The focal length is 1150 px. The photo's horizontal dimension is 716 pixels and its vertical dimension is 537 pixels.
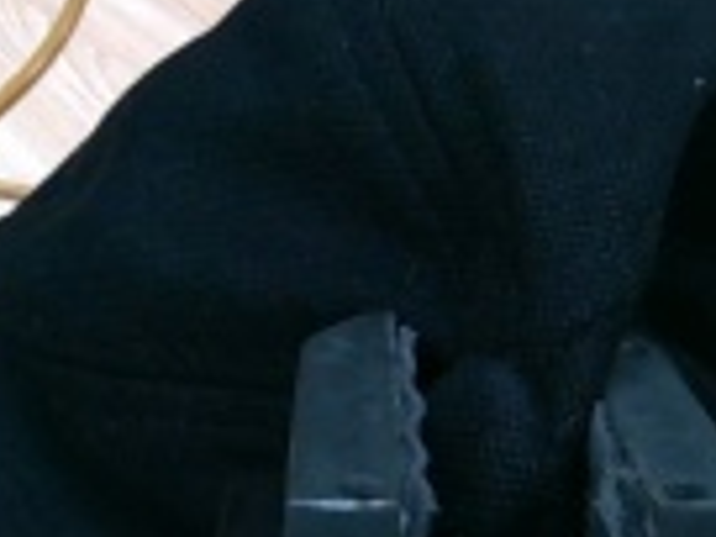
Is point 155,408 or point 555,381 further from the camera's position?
point 155,408

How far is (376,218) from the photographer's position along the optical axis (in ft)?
0.379

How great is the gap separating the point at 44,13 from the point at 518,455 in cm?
45.9

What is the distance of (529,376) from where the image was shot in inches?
3.77

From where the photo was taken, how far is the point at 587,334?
9.6cm

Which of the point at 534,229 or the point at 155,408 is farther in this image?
the point at 155,408

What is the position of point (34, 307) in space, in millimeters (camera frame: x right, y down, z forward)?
(-39, 5, 139)

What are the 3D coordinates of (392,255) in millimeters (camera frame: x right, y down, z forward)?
(3, -1, 114)

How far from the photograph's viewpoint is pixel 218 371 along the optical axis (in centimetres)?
12.3

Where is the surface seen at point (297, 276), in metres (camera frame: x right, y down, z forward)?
(-0.006, 0.001, 0.117)

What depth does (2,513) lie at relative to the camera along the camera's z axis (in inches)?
5.46

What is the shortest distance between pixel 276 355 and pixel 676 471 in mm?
49

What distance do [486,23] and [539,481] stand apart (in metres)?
0.047

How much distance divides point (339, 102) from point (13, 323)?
5.4cm

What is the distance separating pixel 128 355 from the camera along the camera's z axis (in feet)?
0.424

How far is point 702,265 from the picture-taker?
0.160 m

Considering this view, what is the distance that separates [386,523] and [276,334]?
4.4 cm

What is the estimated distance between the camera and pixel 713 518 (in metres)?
0.075

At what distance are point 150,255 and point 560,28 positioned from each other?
5.0cm

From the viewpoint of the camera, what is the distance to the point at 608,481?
0.286 feet
